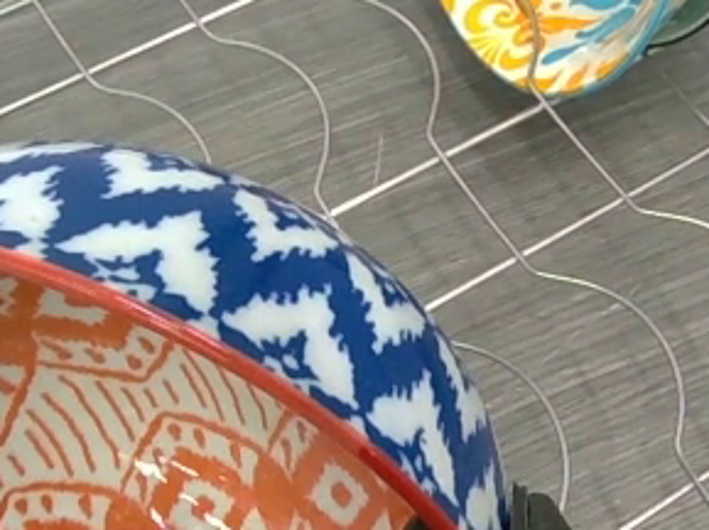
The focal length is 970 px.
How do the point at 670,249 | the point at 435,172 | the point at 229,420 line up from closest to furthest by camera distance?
the point at 229,420
the point at 670,249
the point at 435,172

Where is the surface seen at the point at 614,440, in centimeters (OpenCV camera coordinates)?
(8.3, 5.6, 30.0)

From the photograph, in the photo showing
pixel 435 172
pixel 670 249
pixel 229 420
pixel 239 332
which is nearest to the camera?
pixel 239 332

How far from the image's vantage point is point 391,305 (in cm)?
11.7

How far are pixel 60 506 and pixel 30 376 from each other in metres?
0.026

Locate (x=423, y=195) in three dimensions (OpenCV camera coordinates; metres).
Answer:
(0.025, -0.025, 0.353)

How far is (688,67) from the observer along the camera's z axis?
37.0cm

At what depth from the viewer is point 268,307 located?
104 mm

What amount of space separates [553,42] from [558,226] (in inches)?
2.44

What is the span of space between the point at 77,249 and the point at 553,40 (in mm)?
252

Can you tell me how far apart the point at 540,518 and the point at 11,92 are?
0.323 metres

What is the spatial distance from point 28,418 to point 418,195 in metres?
0.196

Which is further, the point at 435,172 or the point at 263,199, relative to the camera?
the point at 435,172

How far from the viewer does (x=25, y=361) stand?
180 millimetres

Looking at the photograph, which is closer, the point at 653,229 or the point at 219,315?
the point at 219,315

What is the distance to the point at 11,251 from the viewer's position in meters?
0.101

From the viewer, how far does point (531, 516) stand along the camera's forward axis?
12.5cm

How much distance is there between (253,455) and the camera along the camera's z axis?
0.610ft

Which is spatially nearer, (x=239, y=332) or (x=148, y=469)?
(x=239, y=332)

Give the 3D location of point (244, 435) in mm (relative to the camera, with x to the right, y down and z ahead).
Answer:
(-21, 32, 185)

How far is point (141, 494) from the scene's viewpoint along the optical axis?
190 millimetres

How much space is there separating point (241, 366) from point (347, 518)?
88 millimetres

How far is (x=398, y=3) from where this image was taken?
1.305ft
